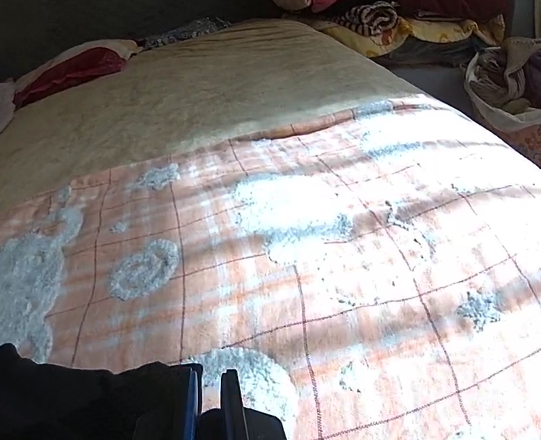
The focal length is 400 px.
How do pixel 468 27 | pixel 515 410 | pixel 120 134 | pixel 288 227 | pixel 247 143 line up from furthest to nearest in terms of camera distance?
pixel 468 27 → pixel 120 134 → pixel 247 143 → pixel 288 227 → pixel 515 410

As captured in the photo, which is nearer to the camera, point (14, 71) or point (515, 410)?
point (515, 410)

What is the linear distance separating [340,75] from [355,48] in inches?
27.25

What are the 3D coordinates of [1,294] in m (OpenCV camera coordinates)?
(-0.251, 0.063, 0.303)

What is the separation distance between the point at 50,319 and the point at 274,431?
0.840ft

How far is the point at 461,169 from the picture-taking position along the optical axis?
354 millimetres

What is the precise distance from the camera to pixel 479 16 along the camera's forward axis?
1190 millimetres

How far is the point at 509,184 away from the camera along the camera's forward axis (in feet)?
1.062

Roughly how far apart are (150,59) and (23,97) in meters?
0.509

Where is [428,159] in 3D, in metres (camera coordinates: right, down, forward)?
(0.161, -0.065, 0.375)

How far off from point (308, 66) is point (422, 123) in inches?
13.67

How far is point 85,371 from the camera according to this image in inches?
8.23

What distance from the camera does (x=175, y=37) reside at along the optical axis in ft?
4.803

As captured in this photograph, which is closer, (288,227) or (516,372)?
(516,372)

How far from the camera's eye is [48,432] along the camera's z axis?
0.543 ft

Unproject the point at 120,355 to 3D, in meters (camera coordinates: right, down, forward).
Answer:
(-0.097, 0.087, 0.232)

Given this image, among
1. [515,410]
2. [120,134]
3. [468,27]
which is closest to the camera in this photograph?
[515,410]

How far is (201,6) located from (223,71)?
0.998m

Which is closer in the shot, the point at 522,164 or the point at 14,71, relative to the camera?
the point at 522,164

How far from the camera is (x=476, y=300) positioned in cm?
22.5

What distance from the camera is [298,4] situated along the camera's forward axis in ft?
4.409

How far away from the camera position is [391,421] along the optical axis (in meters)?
0.172

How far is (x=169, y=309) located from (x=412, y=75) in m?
1.298
